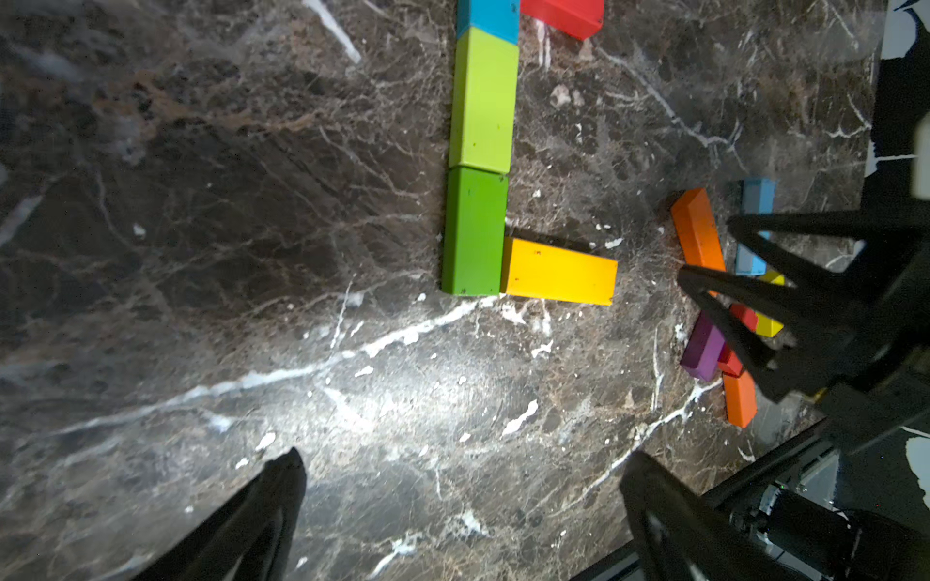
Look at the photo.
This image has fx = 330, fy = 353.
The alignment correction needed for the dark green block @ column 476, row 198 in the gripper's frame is 10mm right and 48mm up.
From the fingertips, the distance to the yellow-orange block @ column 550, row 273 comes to 126mm.
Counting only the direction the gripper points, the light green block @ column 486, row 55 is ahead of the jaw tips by 130mm.
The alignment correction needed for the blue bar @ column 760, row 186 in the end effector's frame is 287mm right and 24mm up.
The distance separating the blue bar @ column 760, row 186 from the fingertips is 381mm.
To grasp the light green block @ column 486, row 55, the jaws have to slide right.
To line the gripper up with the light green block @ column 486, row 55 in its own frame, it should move 14mm right and 109mm up.
